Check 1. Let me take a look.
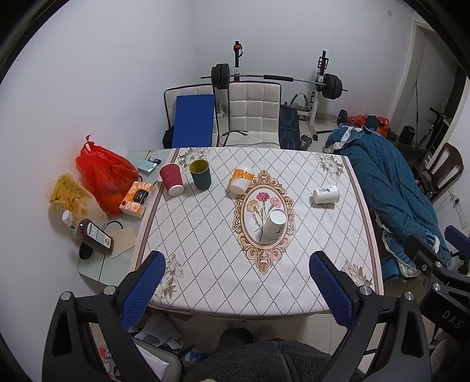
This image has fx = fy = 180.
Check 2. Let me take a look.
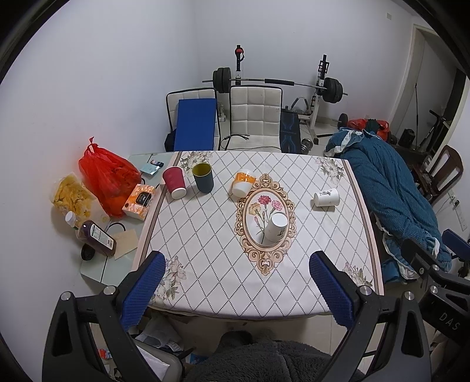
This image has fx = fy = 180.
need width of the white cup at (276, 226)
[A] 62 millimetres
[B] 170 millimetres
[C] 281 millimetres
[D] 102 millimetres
[A] 62 millimetres

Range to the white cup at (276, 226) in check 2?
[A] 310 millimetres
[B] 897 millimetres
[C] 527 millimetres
[C] 527 millimetres

